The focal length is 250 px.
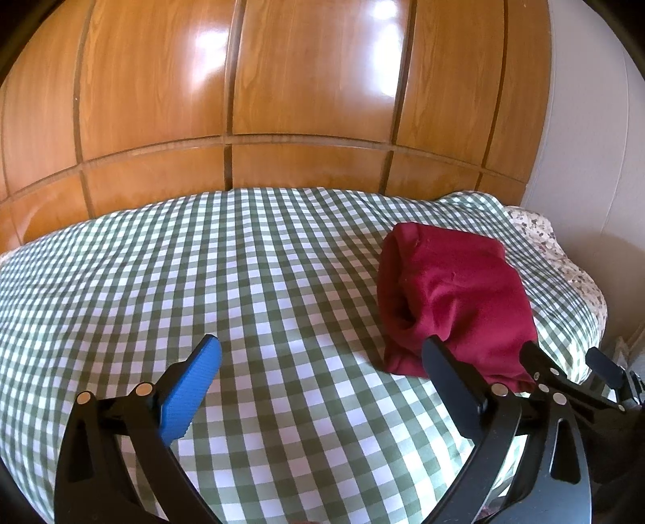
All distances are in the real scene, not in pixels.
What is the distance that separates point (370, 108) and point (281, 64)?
225 mm

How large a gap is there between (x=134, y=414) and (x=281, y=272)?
0.275 m

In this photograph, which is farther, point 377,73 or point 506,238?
point 506,238

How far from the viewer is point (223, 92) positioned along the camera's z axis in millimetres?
376

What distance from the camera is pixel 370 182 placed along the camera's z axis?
0.606 metres

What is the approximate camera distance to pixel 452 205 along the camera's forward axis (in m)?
0.607

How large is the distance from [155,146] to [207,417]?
1.701 ft

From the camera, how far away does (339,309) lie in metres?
0.281

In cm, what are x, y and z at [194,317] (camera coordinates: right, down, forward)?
(-14.3, 5.2, 24.9)

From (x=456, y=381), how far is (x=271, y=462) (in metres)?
0.155

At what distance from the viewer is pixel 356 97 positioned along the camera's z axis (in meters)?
0.453

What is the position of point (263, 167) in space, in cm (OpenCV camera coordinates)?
(-13.1, -22.7, 50.6)

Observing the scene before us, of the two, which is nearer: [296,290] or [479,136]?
[296,290]

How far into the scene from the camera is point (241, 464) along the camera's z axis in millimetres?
139

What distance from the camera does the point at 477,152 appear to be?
1.997ft

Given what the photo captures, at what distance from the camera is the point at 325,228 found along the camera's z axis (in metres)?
0.424

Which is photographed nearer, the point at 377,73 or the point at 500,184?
the point at 377,73

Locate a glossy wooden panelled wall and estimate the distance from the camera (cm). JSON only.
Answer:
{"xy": [281, 100], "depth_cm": 42.4}
